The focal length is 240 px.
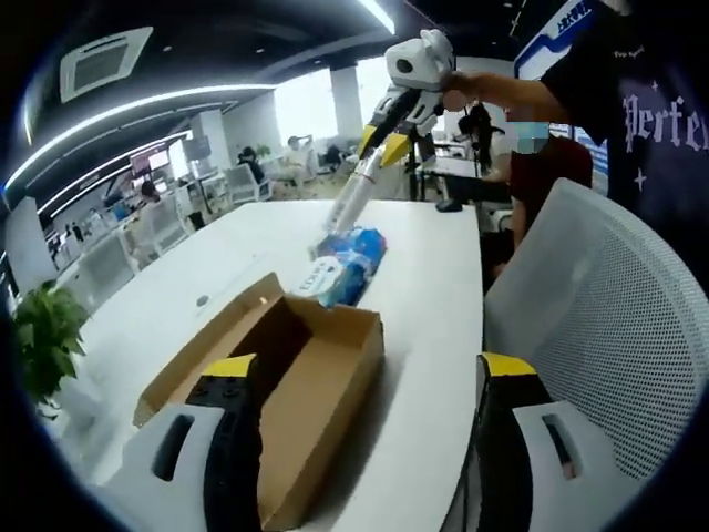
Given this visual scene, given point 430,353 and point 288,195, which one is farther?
point 288,195

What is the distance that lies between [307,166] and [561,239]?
13.597ft

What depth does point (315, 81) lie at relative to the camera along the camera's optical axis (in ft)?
13.977

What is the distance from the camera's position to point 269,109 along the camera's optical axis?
187.20 inches

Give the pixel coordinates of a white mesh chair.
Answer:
(604, 300)

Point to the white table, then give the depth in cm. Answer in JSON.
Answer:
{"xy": [438, 300], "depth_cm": 41.5}

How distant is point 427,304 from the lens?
412 mm

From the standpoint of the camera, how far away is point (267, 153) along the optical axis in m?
4.462

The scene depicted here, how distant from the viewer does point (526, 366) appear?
0.265 feet

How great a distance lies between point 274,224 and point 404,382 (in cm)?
74.6

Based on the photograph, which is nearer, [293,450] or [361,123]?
[293,450]

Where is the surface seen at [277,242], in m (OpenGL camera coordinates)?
(-0.273, 0.046, -0.702)

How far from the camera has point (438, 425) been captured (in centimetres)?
22.2

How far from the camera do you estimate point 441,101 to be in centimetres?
23.8

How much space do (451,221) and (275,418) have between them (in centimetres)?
68.5

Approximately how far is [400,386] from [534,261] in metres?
0.264

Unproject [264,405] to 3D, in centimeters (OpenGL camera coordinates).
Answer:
(-13.9, -20.6, -25.7)

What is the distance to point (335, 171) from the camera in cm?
465.0

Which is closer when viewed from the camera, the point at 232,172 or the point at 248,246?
the point at 248,246
